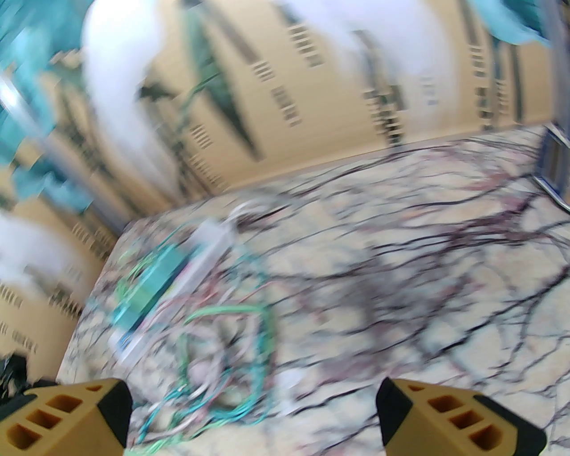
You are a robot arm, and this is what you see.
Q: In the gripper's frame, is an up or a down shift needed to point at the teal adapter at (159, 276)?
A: down
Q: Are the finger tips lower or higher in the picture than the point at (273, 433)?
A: higher
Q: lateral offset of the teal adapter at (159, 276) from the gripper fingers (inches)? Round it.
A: 6 to the left
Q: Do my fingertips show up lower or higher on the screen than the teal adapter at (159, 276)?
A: lower
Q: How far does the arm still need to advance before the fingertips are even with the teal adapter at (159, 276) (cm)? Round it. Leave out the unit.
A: 32
